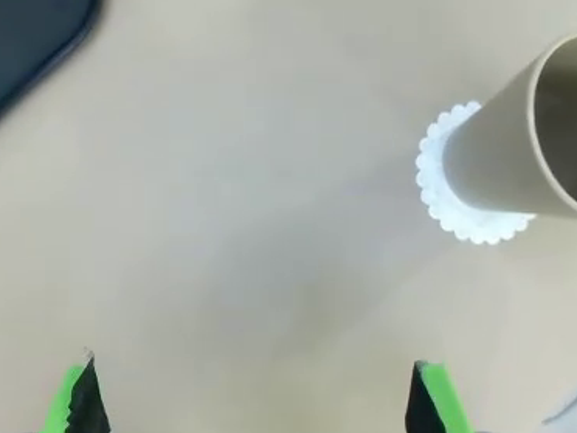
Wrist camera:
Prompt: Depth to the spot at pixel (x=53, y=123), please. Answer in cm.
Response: 37.0 cm.

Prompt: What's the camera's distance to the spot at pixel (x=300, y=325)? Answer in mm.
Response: 372 mm.

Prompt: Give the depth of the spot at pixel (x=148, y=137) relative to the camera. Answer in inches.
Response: 14.6 in.

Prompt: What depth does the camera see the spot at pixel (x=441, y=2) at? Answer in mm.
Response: 376 mm.

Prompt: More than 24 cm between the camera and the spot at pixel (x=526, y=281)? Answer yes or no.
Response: Yes.

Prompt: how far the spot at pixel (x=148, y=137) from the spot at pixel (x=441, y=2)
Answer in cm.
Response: 22.9 cm.

